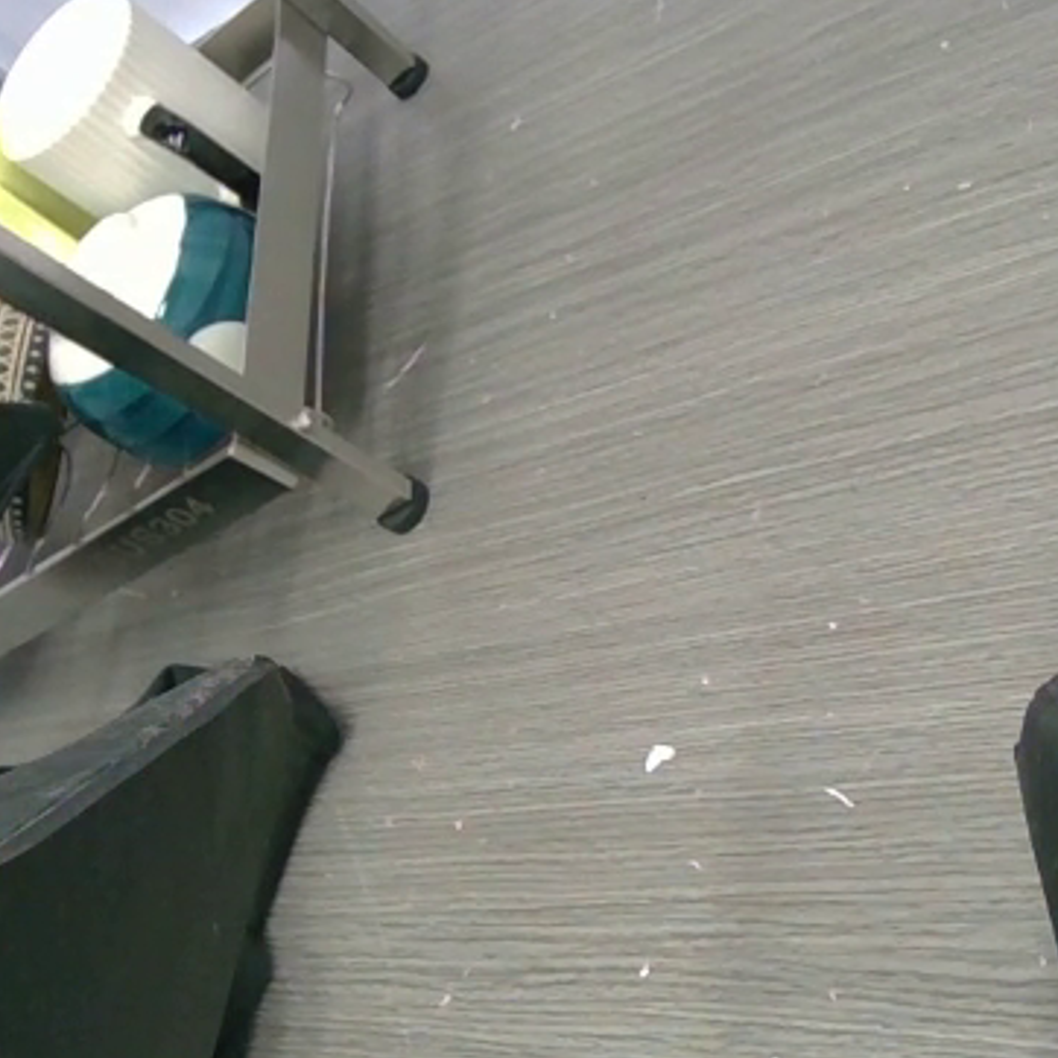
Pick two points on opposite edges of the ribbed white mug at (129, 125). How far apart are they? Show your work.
Real size ≈ 11.0 cm
Opposite edges: (25, 45), (226, 200)
Size in the image = √((226 - 25)² + (200 - 45)²) = 254 px
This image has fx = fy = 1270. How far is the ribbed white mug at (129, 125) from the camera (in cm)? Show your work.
Distance from the camera = focal length · real size / size in the image = 1270 · 11.0 / 254 = 55.0 cm
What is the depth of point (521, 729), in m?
0.425
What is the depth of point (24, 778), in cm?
10.6
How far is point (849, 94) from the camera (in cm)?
44.9
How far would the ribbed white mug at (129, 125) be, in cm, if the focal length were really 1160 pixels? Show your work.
Distance from the camera = focal length · real size / size in the image = 1160 · 11.0 / 254 = 50.2 cm
